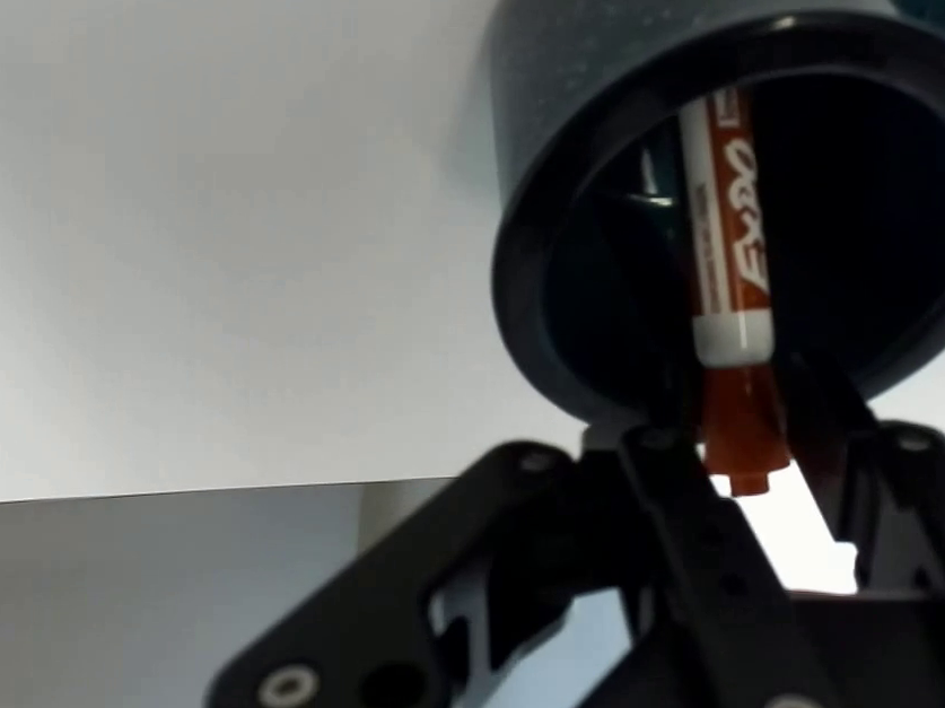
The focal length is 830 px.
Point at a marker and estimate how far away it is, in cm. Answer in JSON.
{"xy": [733, 285], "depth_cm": 16.4}
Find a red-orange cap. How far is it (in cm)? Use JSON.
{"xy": [742, 416], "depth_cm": 16.8}
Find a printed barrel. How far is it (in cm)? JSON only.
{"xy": [723, 206], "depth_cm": 16.2}
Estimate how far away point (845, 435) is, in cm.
13.7
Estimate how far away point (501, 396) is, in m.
0.30
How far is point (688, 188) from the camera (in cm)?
16.6
